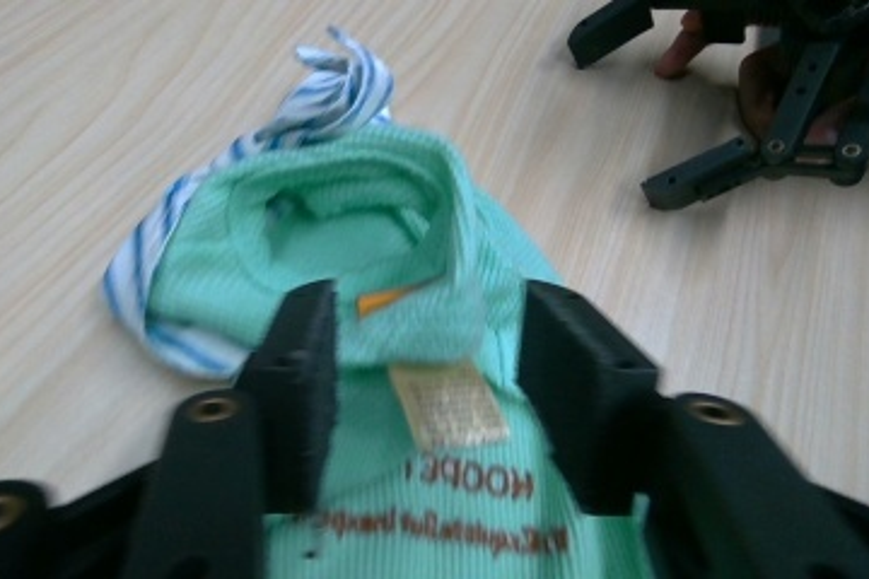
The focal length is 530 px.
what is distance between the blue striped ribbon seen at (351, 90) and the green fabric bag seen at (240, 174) 5.2 centimeters
